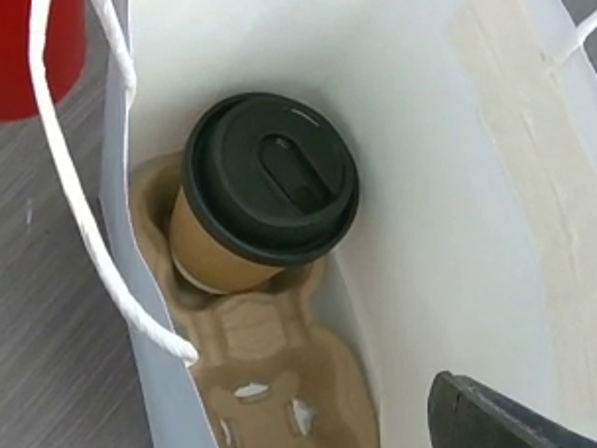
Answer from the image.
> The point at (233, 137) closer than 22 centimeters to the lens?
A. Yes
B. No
B. No
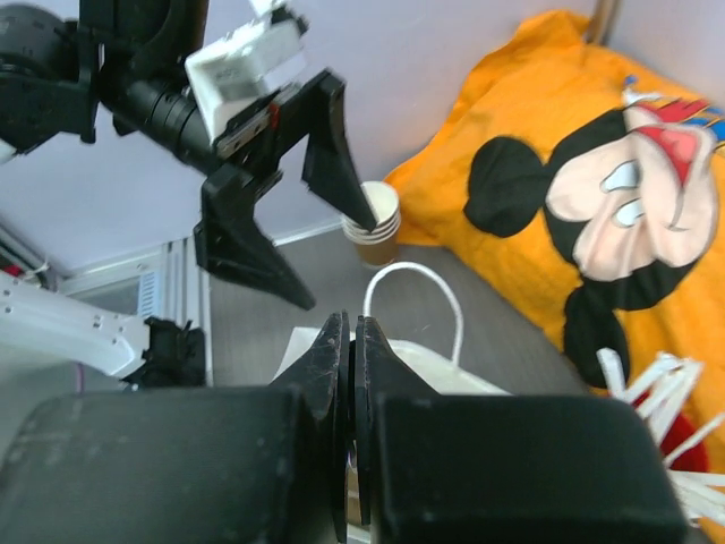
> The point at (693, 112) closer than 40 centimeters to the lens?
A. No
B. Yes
A. No
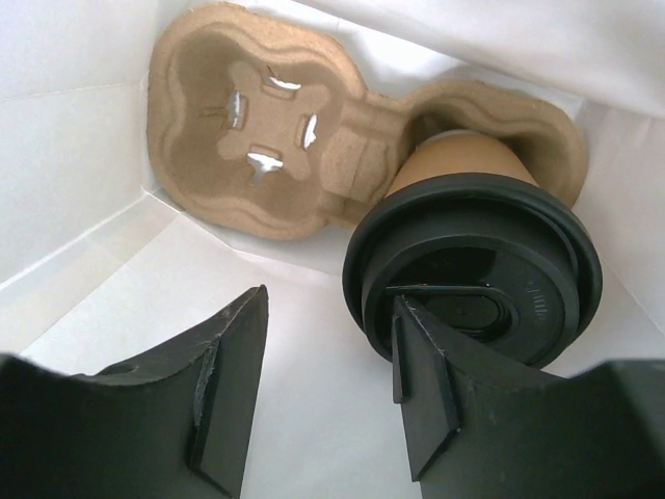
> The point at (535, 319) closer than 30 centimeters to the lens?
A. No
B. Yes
B. Yes
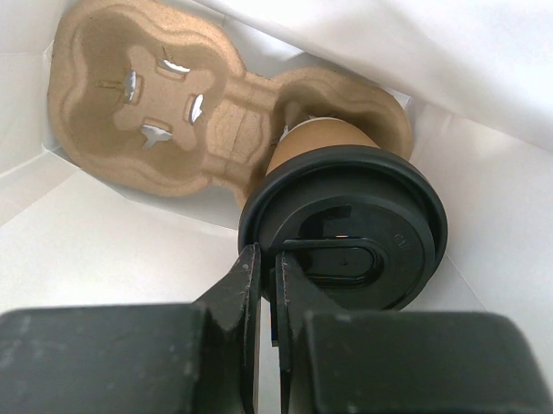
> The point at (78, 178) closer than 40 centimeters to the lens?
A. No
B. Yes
B. Yes
